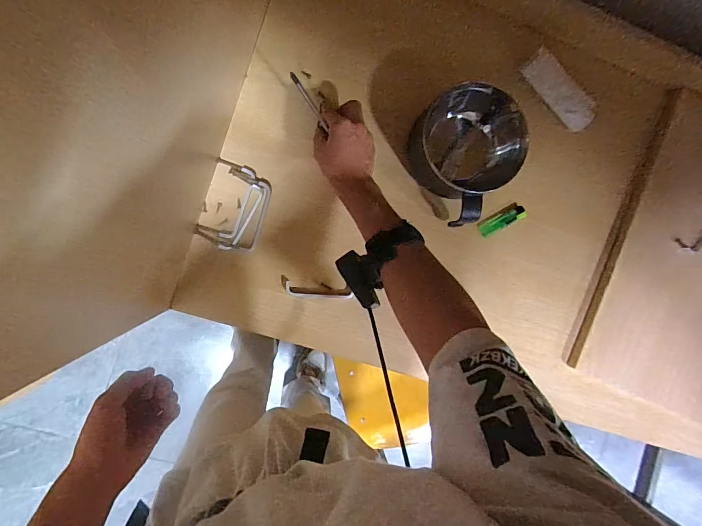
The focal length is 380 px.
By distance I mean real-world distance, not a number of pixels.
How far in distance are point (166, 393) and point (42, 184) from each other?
301 millimetres

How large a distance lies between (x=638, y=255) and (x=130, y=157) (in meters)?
0.73

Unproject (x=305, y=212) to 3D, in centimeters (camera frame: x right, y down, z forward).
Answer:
(-6.7, -7.4, 55.1)

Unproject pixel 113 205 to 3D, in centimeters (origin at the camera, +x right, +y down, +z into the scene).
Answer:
(-16.9, -4.1, 26.4)

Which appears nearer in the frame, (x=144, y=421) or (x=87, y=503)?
(x=87, y=503)

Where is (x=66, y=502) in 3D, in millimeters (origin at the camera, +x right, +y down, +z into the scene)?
(-253, 212, 334)

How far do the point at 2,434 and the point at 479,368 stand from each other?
150.9cm

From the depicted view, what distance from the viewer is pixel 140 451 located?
1.283 ft

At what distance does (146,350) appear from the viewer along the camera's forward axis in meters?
1.18

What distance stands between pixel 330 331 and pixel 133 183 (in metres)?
0.34

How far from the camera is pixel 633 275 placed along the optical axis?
0.62 m

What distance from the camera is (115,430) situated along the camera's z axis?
376 mm

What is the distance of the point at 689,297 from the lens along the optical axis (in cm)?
63.3

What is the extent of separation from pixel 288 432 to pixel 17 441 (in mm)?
1217

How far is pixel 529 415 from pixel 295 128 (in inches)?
17.90

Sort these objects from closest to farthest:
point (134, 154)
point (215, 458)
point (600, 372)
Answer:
point (134, 154)
point (215, 458)
point (600, 372)

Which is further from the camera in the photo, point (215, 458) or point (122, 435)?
point (215, 458)

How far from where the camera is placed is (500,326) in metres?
0.59

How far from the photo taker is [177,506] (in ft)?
1.53

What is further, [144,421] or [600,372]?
[600,372]

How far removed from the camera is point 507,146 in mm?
526

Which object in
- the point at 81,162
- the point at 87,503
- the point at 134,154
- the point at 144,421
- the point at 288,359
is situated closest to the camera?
the point at 81,162

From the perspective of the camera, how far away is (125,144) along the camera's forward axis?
26.1 centimetres
